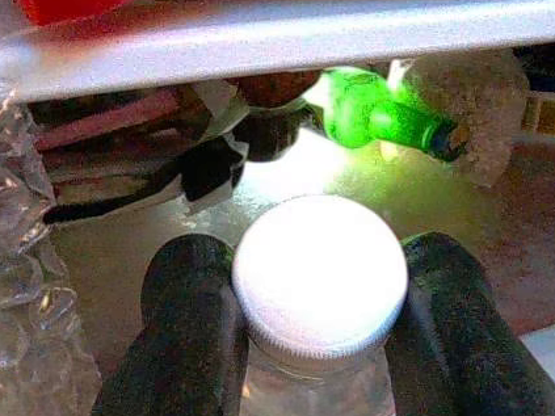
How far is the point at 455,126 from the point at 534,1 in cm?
27.0

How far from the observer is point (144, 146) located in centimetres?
33.2

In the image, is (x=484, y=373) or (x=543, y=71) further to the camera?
(x=543, y=71)

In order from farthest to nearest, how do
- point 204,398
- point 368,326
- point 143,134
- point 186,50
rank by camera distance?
point 143,134, point 186,50, point 368,326, point 204,398

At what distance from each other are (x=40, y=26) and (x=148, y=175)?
0.818ft

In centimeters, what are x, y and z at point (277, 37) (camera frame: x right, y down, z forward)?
(0.0, -3.4, 10.9)

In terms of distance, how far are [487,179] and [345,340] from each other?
34.4 cm

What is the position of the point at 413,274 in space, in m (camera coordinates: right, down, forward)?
(0.022, 0.011, 0.087)

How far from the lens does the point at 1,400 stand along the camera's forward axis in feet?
0.332

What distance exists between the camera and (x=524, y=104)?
418 mm

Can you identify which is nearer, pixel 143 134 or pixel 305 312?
pixel 305 312

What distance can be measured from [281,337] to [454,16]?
0.279 feet

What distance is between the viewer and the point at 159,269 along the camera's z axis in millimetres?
89

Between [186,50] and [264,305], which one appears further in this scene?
[186,50]

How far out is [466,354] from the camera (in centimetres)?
6.5

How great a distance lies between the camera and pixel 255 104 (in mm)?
364

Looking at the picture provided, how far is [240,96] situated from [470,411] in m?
0.307

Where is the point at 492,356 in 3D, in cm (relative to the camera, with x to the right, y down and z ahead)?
(2.6, 1.8, 6.3)

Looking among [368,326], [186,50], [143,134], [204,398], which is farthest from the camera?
[143,134]

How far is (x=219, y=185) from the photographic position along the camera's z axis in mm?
342

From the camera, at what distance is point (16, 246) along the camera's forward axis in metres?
0.097

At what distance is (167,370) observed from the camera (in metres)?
0.063

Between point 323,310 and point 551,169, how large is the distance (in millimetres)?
380
